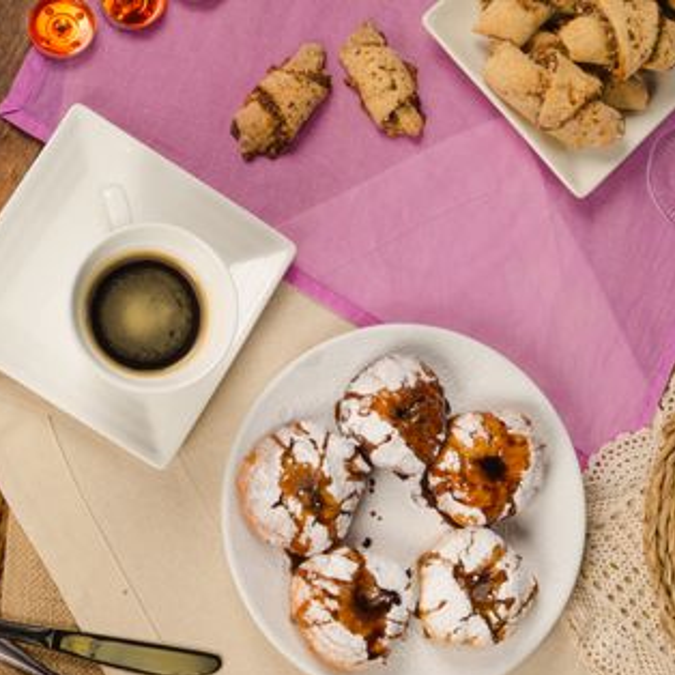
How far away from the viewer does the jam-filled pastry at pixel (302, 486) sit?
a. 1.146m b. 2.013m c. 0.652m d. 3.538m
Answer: a.
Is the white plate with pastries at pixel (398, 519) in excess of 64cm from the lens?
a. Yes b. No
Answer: a.
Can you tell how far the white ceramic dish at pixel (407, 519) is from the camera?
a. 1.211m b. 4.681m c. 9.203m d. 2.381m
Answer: a.
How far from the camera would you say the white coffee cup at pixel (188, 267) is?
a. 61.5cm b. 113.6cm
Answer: b.
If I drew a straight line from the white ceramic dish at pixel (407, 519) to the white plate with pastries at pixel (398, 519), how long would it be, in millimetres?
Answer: 5mm
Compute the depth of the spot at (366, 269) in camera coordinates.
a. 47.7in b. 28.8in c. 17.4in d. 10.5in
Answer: a.
